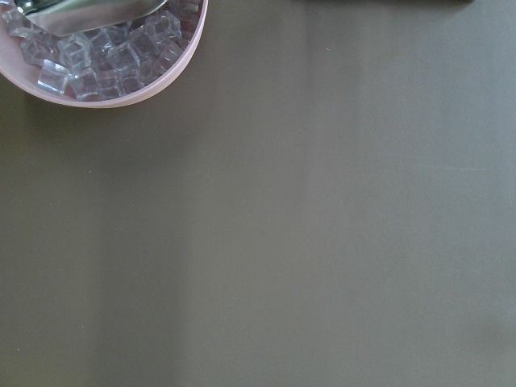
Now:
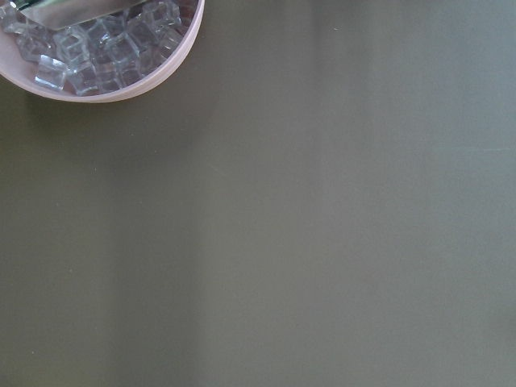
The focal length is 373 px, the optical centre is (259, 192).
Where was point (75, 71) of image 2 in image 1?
[76, 76]
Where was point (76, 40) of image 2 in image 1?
[80, 47]
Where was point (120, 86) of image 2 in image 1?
[120, 93]
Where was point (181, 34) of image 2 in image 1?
[180, 47]
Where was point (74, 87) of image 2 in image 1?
[75, 92]
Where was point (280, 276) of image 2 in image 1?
[266, 282]
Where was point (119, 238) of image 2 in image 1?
[110, 239]
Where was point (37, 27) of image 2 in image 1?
[41, 32]
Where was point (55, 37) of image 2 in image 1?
[59, 43]
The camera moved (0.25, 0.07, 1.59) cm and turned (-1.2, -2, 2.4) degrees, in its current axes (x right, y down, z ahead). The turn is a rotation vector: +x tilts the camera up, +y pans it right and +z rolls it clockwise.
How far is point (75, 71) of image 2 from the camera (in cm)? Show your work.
In image 1: (76, 76)
Lens distortion: small
Corrected for the turn = (76, 76) rotated by (1.2, 2, -2.4) degrees = (86, 77)
Shift in x = 86 − 75 = 11 px
Pixels from centre = 86 − 259 = -173 px
Depth = (focal length × move right − pixels from centre × move ahead) ÷ shift = (373 × 0.25 − (-173) × 1.59) ÷ 11 = (93.25 − (-275.07)) ÷ 11 = 368.32 ÷ 11 = 33.5 cm
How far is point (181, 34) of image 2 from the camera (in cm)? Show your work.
In image 1: (180, 47)
Lens distortion: small
Corrected for the turn = (180, 47) rotated by (1.2, 2, -2.4) degrees = (187, 42)
Shift in y = 42 − 34 = 8 px, too small to triangulate
Estimated depth ≈ 32.2 cm
